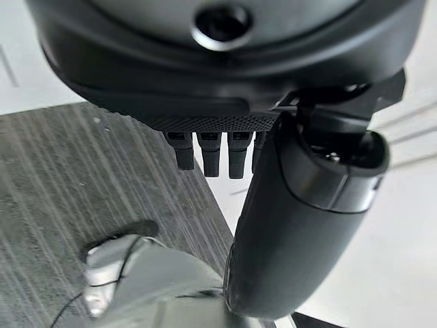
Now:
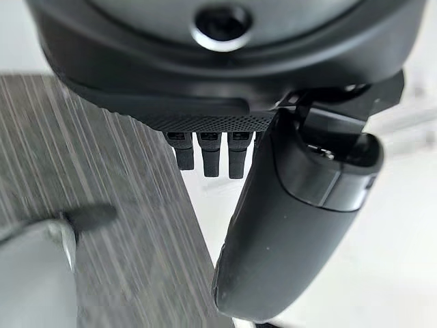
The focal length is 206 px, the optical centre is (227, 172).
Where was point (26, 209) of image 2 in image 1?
[83, 235]
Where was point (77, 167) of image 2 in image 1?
[118, 189]
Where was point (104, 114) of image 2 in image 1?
[133, 135]
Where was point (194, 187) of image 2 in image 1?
[221, 193]
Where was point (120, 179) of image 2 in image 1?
[156, 195]
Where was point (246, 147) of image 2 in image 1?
on the gripper
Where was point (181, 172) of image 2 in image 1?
[208, 179]
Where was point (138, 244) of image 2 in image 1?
[180, 253]
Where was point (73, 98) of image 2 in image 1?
[105, 126]
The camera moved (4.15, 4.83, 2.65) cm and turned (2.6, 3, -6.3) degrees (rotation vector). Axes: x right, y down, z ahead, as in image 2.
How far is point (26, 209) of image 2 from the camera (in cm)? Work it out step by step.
Match in image 1: (83, 235)
Lens distortion: small
Corrected for the turn = (83, 235) rotated by (-2.6, -3, 6.3) degrees = (57, 230)
Disparity in x = 57 − 26 = 31 px
Pixels from centre = 57 − 227 = -170 px
Depth = (focal length × move right − pixels from centre × move ahead) ÷ disparity = (206 × 4.15 − (-170) × 2.65) ÷ 31 = (854.9 − (-450.5)) ÷ 31 = 1305.4 ÷ 31 = 42.1 cm
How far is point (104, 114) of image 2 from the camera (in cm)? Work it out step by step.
Match in image 1: (133, 135)
Lens distortion: small
Corrected for the turn = (133, 135) rotated by (-2.6, -3, 6.3) degrees = (125, 133)
Disparity in x = 125 − 104 = 21 px
Pixels from centre = 125 − 227 = -102 px
Depth = (focal length × move right − pixels from centre × move ahead) ÷ disparity = (206 × 4.15 − (-102) × 2.65) ÷ 21 = (854.9 − (-270.3)) ÷ 21 = 1125.2 ÷ 21 = 53.6 cm
